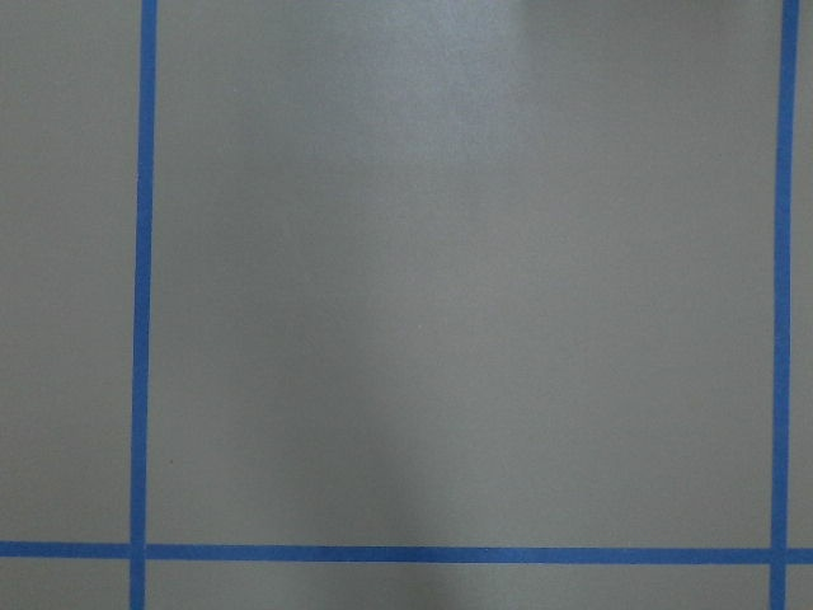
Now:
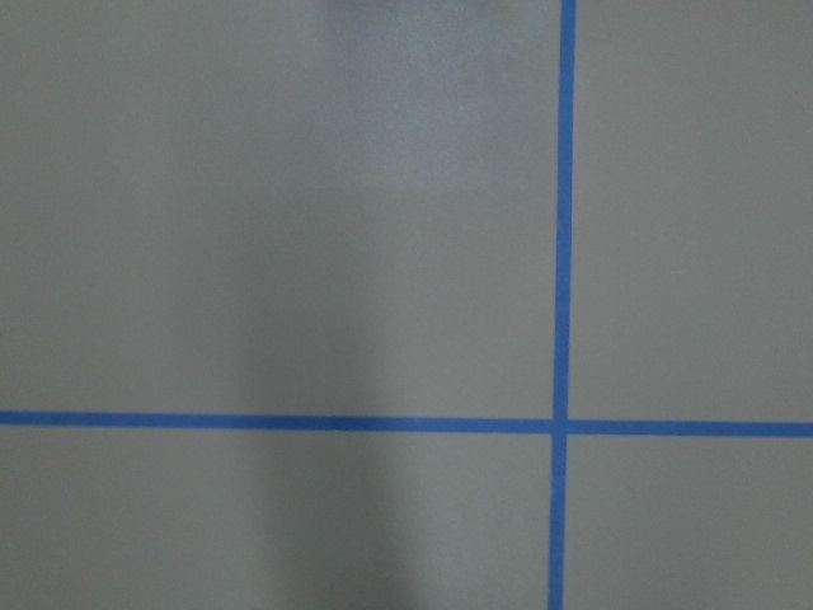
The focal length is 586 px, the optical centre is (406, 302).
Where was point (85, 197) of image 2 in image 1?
[240, 306]
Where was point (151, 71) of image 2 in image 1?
[312, 170]
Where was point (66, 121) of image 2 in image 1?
[219, 222]
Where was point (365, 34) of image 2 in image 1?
[542, 136]
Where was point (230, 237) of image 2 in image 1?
[396, 350]
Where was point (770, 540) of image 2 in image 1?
out of view
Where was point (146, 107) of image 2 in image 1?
[307, 209]
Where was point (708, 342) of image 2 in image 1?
out of view
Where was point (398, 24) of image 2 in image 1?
[577, 126]
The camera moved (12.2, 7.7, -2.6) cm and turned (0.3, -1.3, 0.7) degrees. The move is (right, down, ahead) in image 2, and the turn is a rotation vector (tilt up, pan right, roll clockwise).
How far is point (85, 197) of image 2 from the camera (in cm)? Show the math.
Match in image 1: (240, 306)
Lens distortion: small
Without the rotation = (240, 306) rotated by (-0.3, 1.3, -0.7) degrees = (254, 311)
Disparity in x = 254 - 85 = 169 px
Pixels from centre = 254 - 406 = -152 px
Depth = (focal length · move right - pixels from centre · move ahead) / disparity = (586 · 12.2 - (-152) · (-2.6)) / 169 = (7149.2 - 395.2) / 169 = 6754 / 169 = 40.0 cm
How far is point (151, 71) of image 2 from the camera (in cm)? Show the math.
Match in image 1: (312, 170)
Lens distortion: small
Without the rotation = (312, 170) rotated by (-0.3, 1.3, -0.7) degrees = (324, 175)
Disparity in x = 324 - 151 = 173 px
Pixels from centre = 324 - 406 = -82 px
Depth = (focal length · move right - pixels from centre · move ahead) / disparity = (586 · 12.2 - (-82) · (-2.6)) / 173 = (7149.2 - 213.2) / 173 = 6936 / 173 = 40.1 cm
